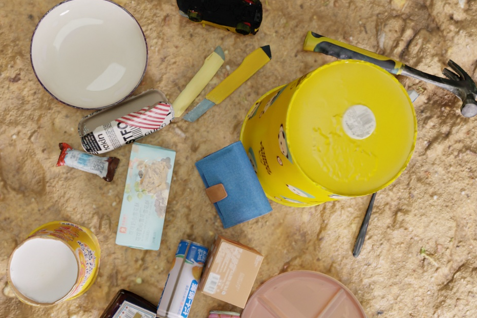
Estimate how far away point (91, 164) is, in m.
0.79
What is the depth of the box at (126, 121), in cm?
79.8
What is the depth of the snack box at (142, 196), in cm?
80.3
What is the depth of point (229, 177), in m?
0.79
